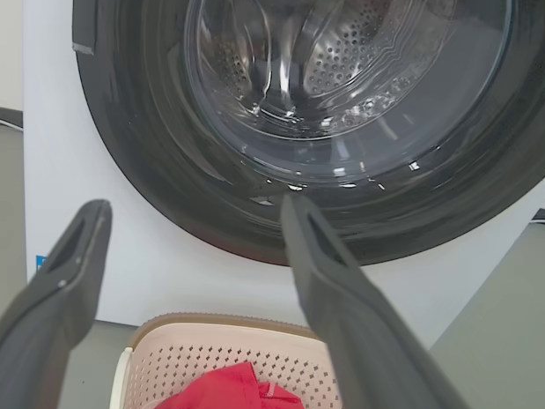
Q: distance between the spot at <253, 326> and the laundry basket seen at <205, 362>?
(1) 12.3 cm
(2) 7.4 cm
2

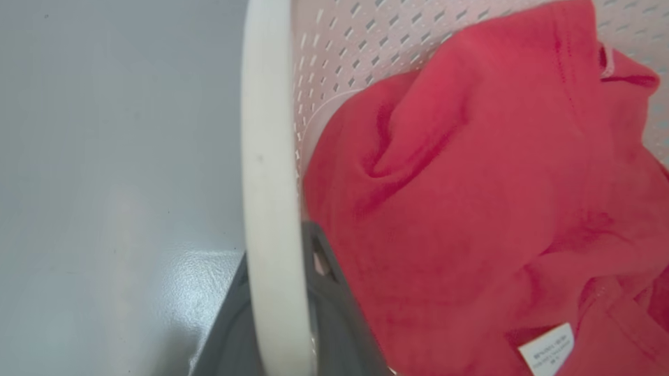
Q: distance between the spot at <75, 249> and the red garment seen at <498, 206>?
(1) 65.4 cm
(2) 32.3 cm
2

